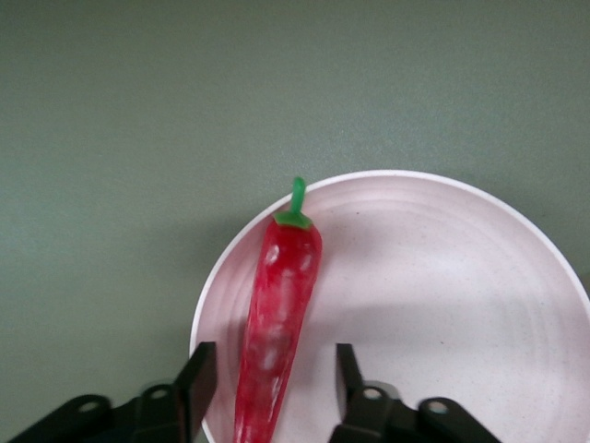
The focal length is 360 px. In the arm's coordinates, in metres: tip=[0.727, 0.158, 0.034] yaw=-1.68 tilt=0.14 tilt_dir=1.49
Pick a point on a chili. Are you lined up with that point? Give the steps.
Chili: at (277, 315)
Spot straight below the gripper: (281, 346)
Gap right in the image ≈ -0.002 m
Gap up in the image ≈ 0.016 m
Image right, in the arm's axes = (cos(yaw), sin(yaw)) = (cos(-1.68), sin(-1.68)) = (-0.109, -0.994)
Image up, in the arm's axes = (-sin(yaw), cos(yaw)) = (0.994, -0.109)
Move = gap right · image right + gap up · image up = -0.002 · (-0.109, -0.994) + 0.016 · (0.994, -0.109) = (0.016, 0.000) m
Goal = tip + move = (0.727, 0.158) + (0.016, 0.000) = (0.743, 0.158) m
Length of the move = √(0.016² + 0.000²) = 0.016 m
Lined up (within 0.02 m)? 0.016 < 0.02, so yes
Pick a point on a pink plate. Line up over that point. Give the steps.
Pink plate: at (442, 278)
Spot straight below the gripper: (281, 346)
Gap right in the image ≈ 0.082 m
Gap up in the image ≈ 0.030 m
Image right, in the arm's axes = (cos(yaw), sin(yaw)) = (cos(-1.68), sin(-1.68)) = (-0.109, -0.994)
Image up, in the arm's axes = (-sin(yaw), cos(yaw)) = (0.994, -0.109)
Move = gap right · image right + gap up · image up = 0.082 · (-0.109, -0.994) + 0.030 · (0.994, -0.109) = (0.021, -0.085) m
Goal = tip + move = (0.727, 0.158) + (0.021, -0.085) = (0.748, 0.073) m
Length of the move = √(0.021² + (-0.085)²) = 0.088 m
Lined up to begin with (within 0.02 m)? 0.088 ≥ 0.02, so no
